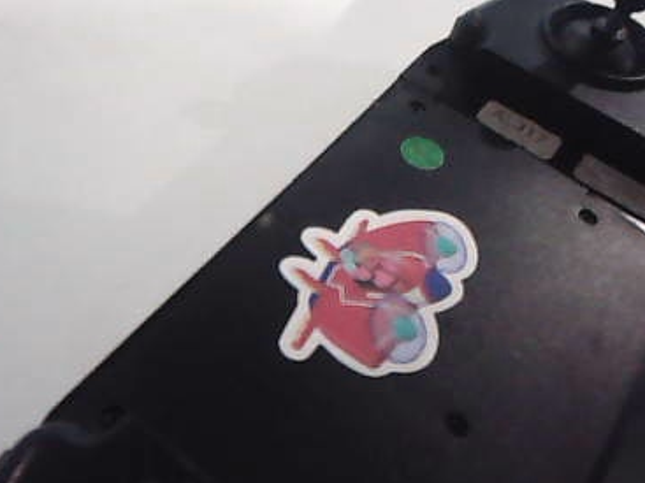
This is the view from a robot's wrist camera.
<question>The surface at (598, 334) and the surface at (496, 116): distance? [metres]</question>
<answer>Roughly 0.058 metres.</answer>
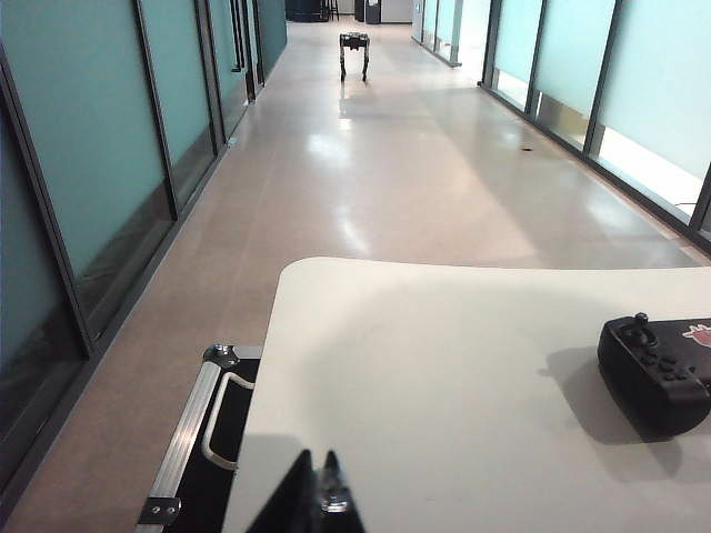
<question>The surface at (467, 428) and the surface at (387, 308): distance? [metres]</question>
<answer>Roughly 0.166 metres.</answer>
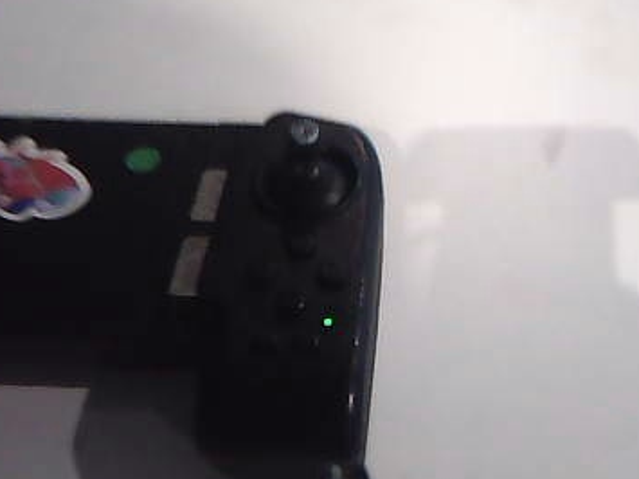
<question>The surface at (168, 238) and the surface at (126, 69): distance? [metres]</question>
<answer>Roughly 0.115 metres.</answer>
